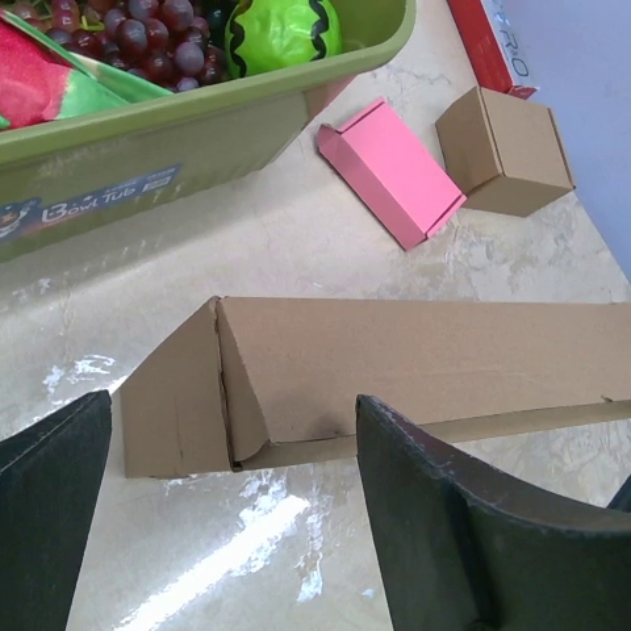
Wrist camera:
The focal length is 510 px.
**how far is it the pink block at (391,171) to the small cardboard box at (505,149)
In m, please. A rough figure will do.**
~0.12 metres

**Before I go further, how long is the pink block at (391,171)? In m, please. A rough figure will do.**
~0.13 metres

**What depth would a depth sensor at the camera report for the small cardboard box at (505,149)? In m, please. A rough figure will do.**
~0.49 metres

**how far away is the pink block at (391,171) from the camera in this shot
In m, please. A rough figure will do.**
~0.47 metres

